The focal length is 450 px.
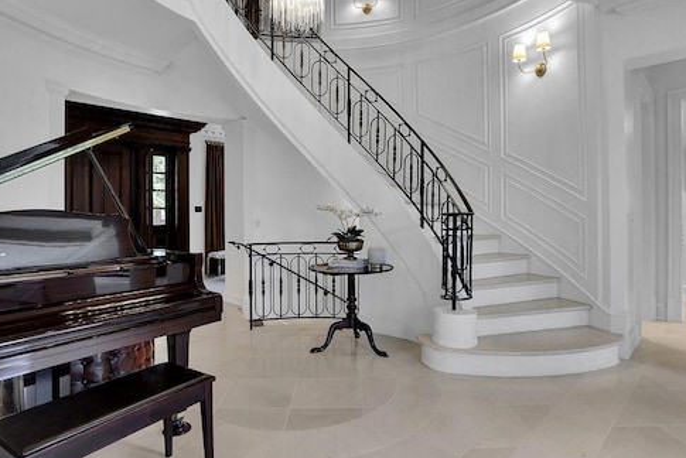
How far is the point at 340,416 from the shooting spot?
282 cm

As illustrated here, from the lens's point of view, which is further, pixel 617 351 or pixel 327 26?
pixel 327 26

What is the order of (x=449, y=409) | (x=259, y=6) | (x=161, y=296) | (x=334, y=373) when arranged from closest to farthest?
(x=161, y=296) < (x=449, y=409) < (x=334, y=373) < (x=259, y=6)

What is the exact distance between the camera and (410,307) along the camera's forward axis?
172 inches

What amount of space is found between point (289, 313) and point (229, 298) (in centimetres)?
88

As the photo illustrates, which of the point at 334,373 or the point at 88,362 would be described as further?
the point at 334,373

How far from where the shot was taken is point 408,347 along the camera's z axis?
164 inches

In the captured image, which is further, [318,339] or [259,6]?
[259,6]

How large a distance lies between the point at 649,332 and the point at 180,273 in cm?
468

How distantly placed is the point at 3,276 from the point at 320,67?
175 inches

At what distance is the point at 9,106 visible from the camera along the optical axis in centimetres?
350

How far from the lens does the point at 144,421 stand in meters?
1.87

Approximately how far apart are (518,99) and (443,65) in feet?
3.61

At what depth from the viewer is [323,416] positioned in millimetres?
2814

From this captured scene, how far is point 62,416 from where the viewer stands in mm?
1720

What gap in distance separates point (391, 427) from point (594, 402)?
1419 millimetres

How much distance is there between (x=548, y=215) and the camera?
14.8 feet

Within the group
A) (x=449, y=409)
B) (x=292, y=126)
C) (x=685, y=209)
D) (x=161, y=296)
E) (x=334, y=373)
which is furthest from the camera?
(x=685, y=209)

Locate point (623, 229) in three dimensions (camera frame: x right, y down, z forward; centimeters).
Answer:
(240, 0, 386)

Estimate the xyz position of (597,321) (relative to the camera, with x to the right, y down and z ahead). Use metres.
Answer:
(2.25, 0.81, 4.03)

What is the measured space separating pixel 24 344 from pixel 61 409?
36cm

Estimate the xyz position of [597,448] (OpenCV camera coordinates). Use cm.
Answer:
(135, 116, 245)

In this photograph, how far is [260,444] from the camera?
97.3 inches
